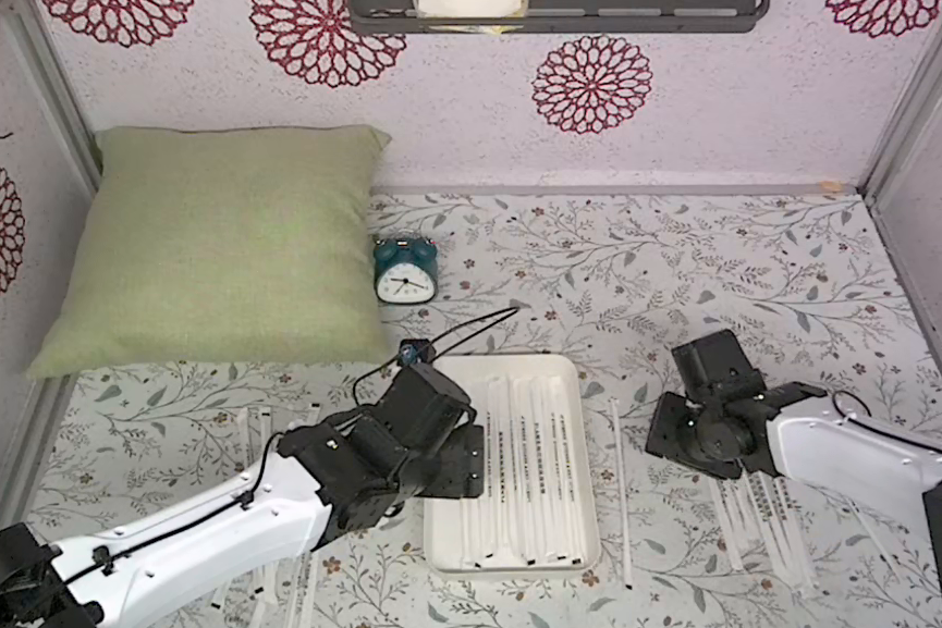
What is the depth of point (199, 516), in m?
0.51
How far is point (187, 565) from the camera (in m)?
0.49
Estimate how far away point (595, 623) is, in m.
0.84
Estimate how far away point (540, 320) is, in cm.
109.2
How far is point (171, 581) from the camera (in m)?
0.48
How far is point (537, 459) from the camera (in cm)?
95.3
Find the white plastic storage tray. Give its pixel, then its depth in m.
(536, 513), 0.914 m
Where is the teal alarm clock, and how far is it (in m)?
(406, 270), 1.069 m
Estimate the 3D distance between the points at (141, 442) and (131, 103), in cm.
48.4
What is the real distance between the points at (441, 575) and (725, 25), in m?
0.70
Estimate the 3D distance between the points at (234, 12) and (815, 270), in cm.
87.2
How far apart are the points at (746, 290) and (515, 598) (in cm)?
53.9
